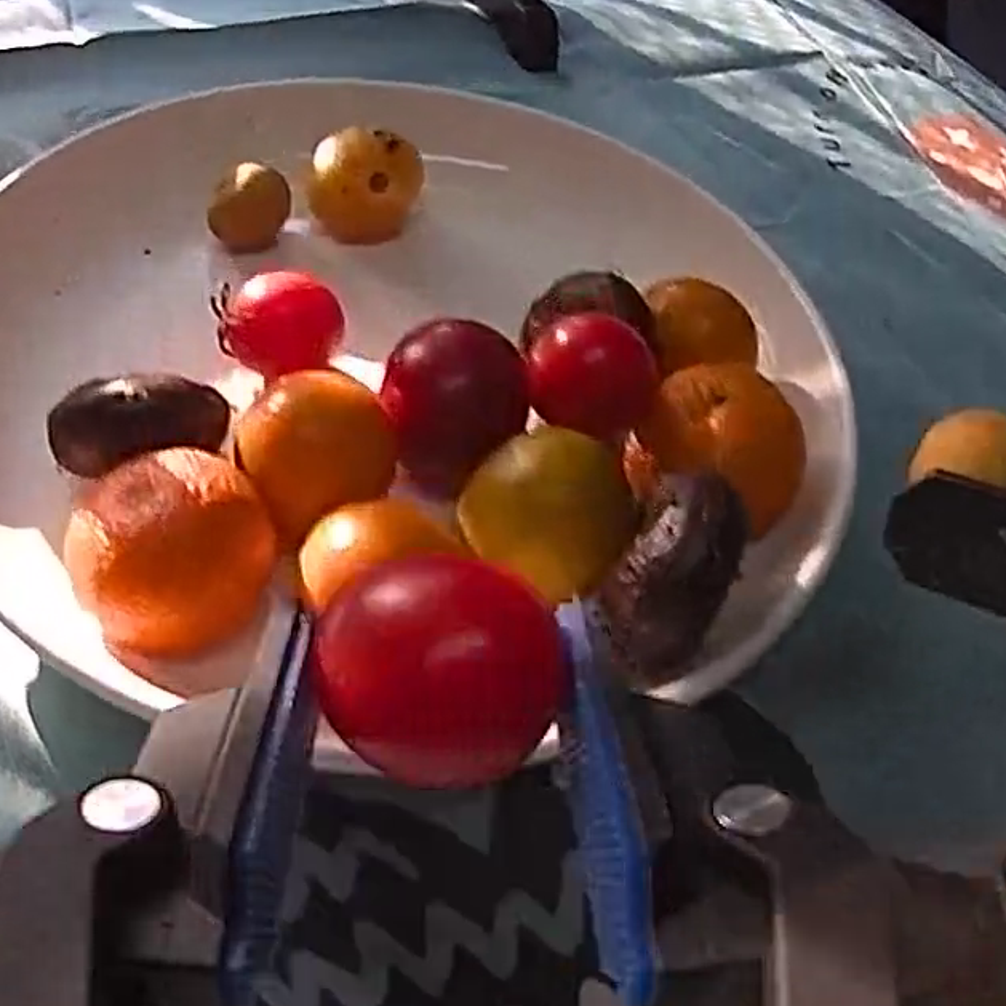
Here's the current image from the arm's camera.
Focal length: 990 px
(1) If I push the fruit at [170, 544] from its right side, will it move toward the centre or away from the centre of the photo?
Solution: away from the centre
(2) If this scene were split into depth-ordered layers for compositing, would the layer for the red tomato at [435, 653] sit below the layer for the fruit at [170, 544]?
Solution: no
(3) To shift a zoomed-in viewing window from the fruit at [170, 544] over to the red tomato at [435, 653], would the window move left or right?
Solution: right
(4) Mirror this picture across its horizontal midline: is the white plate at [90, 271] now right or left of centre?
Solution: left
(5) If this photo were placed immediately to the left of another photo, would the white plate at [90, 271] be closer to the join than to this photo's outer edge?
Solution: no
